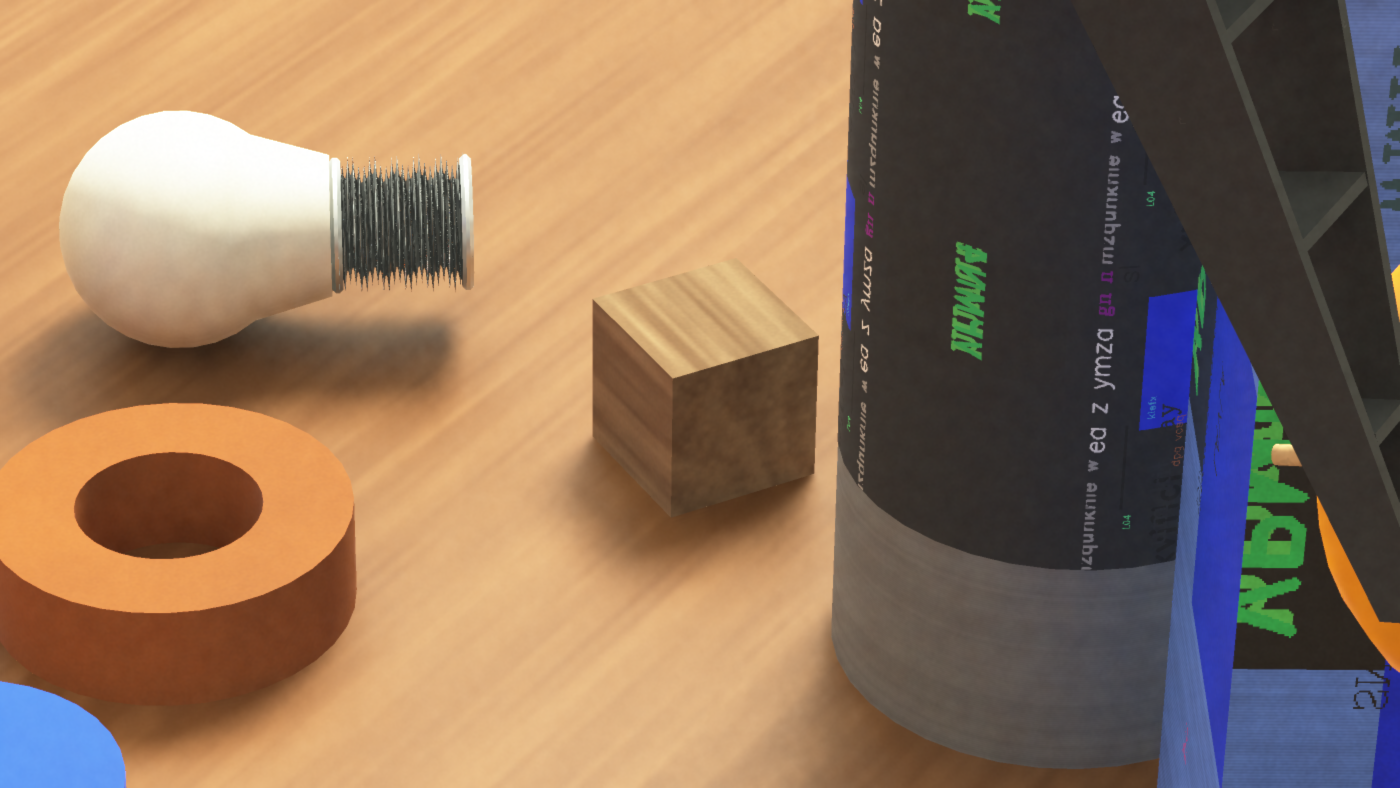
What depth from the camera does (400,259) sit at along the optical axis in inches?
35.48

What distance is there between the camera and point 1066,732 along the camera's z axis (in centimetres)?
80.6

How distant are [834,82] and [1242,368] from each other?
315 mm

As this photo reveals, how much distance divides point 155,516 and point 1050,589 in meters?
0.165

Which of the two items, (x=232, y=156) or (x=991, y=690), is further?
(x=232, y=156)

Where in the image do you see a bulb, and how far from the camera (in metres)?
[244, 227], 0.889 metres

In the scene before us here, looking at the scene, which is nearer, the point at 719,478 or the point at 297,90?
the point at 719,478

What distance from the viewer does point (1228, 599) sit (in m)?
0.708

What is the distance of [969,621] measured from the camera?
799 millimetres

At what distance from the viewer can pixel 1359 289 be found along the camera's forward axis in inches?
20.61

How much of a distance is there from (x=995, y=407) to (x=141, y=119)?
0.659 ft

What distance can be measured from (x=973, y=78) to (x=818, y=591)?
135 millimetres

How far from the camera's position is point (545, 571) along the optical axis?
85.5 cm

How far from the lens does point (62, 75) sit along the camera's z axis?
3.271ft

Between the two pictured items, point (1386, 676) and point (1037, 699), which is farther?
point (1037, 699)

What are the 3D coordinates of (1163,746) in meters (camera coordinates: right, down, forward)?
(0.074, 0.057, 0.794)

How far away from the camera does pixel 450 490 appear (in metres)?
0.875

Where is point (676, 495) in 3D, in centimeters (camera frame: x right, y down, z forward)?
(-0.4, 1.8, 86.7)
